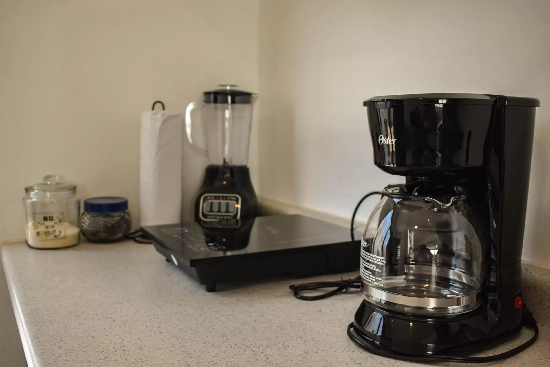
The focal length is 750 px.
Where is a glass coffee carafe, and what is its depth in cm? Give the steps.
Pixel: (422, 253)
Edge pixels: (397, 185), (443, 314)
Span in pixels = sqrt((443 - 397)^2 + (314 - 185)^2) = 137 px
Actual span: about 17.6 cm
Distance = focal length * actual span / span in pixels = 750 * 17.6 / 137 = 96.4 cm
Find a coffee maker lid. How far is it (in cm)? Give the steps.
Pixel: (450, 99)
Edge pixels: (364, 101), (539, 101)
Span in pixels = 539 - 364 = 175 px
Actual span: about 20.6 cm
Distance = focal length * actual span / span in pixels = 750 * 20.6 / 175 = 88.3 cm
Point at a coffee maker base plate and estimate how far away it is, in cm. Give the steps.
Pixel: (423, 333)
Edge pixels: (347, 332), (516, 333)
Span in pixels = sqrt((516 - 347)^2 + (333 - 332)^2) = 169 px
Actual span: about 20.2 cm
Distance = focal length * actual span / span in pixels = 750 * 20.2 / 169 = 89.6 cm
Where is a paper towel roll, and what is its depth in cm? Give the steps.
Pixel: (161, 168)
Edge pixels: (159, 224), (162, 110)
Span in pixels = sqrt((162 - 159)^2 + (224 - 110)^2) = 114 px
Actual span: about 23.4 cm
Distance = focal length * actual span / span in pixels = 750 * 23.4 / 114 = 153.9 cm
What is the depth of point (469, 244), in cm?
95.3
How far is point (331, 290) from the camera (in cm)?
113.0
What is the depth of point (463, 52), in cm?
111.2
